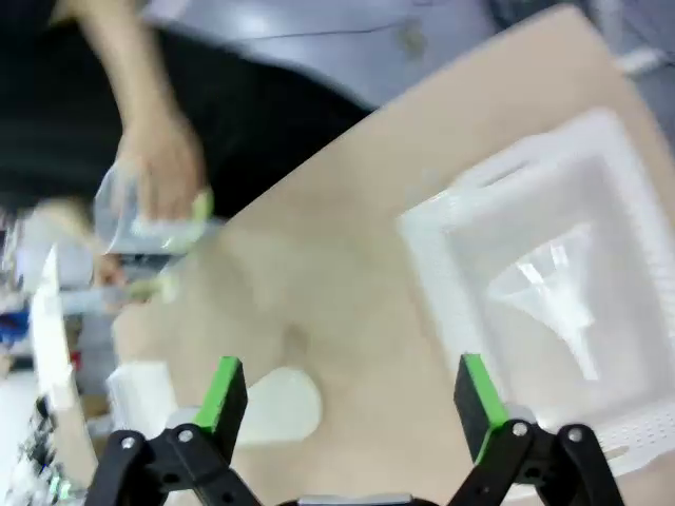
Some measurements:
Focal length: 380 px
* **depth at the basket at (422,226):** 36.6 centimetres
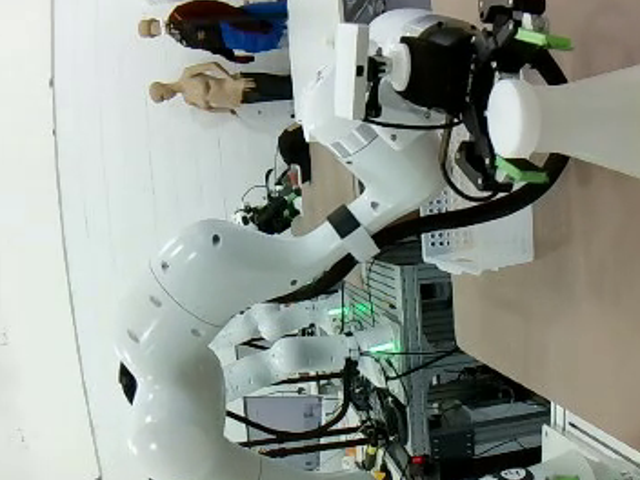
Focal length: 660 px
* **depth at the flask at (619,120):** 38.5 centimetres
